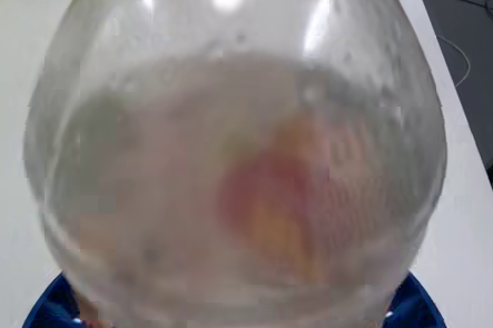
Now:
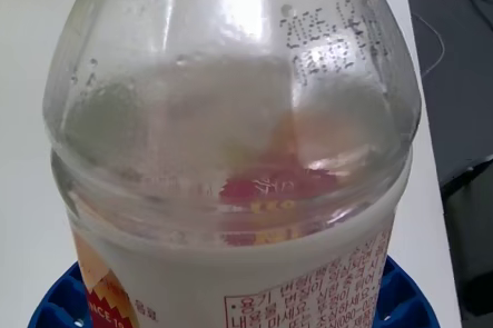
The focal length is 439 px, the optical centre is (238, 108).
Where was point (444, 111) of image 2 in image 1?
[480, 126]
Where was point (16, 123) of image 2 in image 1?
out of view
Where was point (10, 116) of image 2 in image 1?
out of view
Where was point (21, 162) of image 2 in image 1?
out of view
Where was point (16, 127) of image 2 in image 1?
out of view
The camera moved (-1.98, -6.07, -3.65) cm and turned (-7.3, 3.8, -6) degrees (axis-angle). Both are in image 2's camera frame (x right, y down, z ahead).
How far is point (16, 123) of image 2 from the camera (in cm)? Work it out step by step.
Match in image 1: out of view, so can't triangulate
Depth: about 30.3 cm
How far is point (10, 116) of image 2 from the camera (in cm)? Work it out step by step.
Match in image 1: out of view, so can't triangulate
Depth: about 30.7 cm
